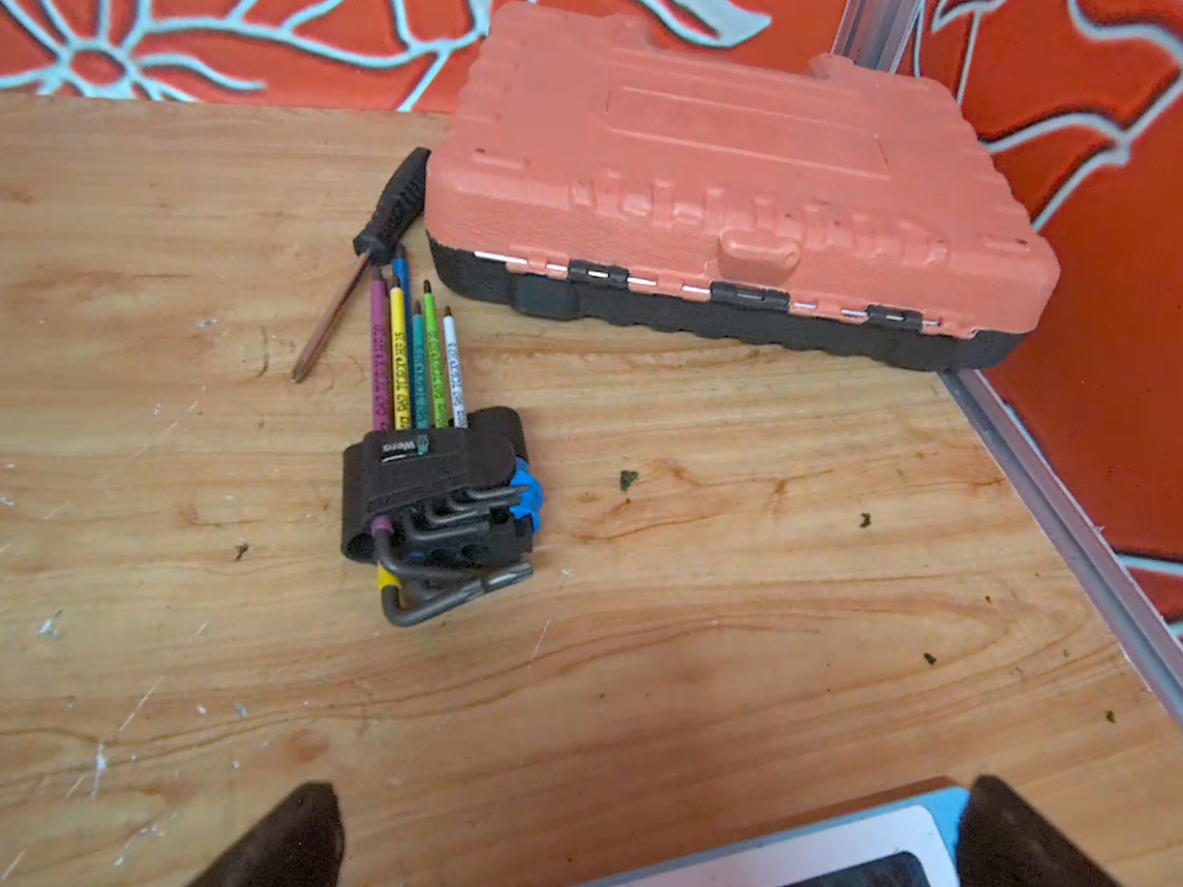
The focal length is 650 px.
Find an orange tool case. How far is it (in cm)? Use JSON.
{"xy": [673, 190], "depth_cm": 25.9}
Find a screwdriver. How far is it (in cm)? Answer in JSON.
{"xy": [402, 202], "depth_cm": 29.8}
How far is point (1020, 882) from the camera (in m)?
0.08
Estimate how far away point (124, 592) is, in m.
0.19
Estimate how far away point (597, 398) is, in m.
0.26
